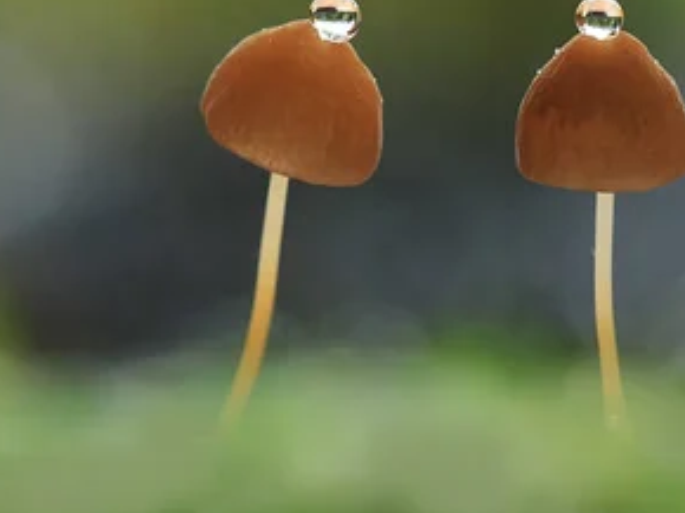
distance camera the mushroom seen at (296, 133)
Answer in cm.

about 10.2 cm

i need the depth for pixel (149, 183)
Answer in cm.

about 12.7 cm

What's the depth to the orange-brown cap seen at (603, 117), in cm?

about 10.3 cm

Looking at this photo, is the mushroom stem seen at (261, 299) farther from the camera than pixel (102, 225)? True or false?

false

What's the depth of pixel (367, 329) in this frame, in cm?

about 12.3 cm

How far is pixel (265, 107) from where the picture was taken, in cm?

about 10.3 cm

